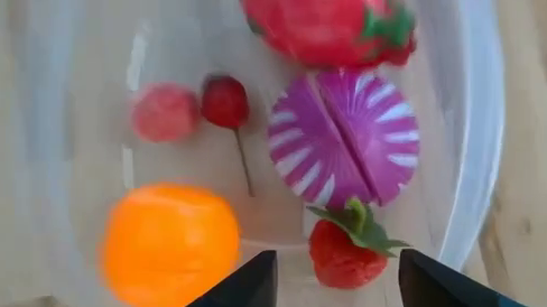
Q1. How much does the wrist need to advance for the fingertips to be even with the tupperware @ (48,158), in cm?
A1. Estimated 8.9cm.

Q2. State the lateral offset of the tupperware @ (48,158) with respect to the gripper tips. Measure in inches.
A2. About 5.8in left.

